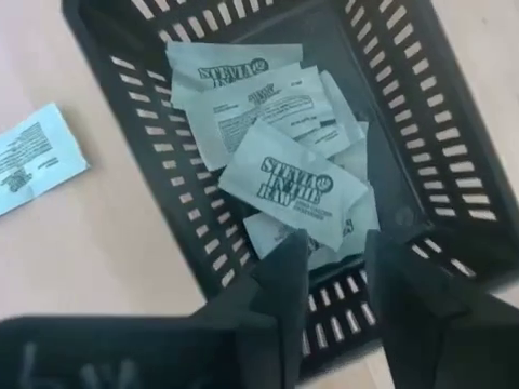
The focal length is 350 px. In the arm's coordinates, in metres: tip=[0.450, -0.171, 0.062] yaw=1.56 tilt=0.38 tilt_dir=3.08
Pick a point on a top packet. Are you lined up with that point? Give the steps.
Top packet: at (294, 187)
Going straight down, the gripper lands at: (318, 236)
Gap right in the picture ≈ -0.011 m
Gap up in the picture ≈ 0.023 m
Picture right, in the arm's axes = (cos(yaw), sin(yaw)) = (cos(1.56), sin(1.56)) = (0.011, 1.000)
Picture up, in the arm's axes = (-sin(yaw), cos(yaw)) = (-1.000, 0.011)
Move = gap right · picture right + gap up · picture up = -0.011 · (0.011, 1.000) + 0.023 · (-1.000, 0.011) = (-0.023, -0.011) m
Target = tip + move = (0.450, -0.171) + (-0.023, -0.011) = (0.427, -0.182) m
Length of the move = √((-0.023)² + (-0.011)²) = 0.025 m
Lined up (within 0.02 m)? 0.025 ≥ 0.02, so no
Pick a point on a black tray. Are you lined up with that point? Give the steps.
Black tray: at (442, 152)
Going straight down, the gripper lands at: (318, 236)
Gap right in the picture ≈ 0.049 m
Gap up in the picture ≈ 0.037 m
Picture right, in the arm's axes = (cos(yaw), sin(yaw)) = (cos(1.56), sin(1.56)) = (0.011, 1.000)
Picture up, in the arm's axes = (-sin(yaw), cos(yaw)) = (-1.000, 0.011)
Move = gap right · picture right + gap up · picture up = 0.049 · (0.011, 1.000) + 0.037 · (-1.000, 0.011) = (-0.036, 0.049) m
Target = tip + move = (0.450, -0.171) + (-0.036, 0.049) = (0.414, -0.122) m
Length of the move = √((-0.036)² + 0.049²) = 0.061 m
Lined up (within 0.02 m)? 0.061 ≥ 0.02, so no
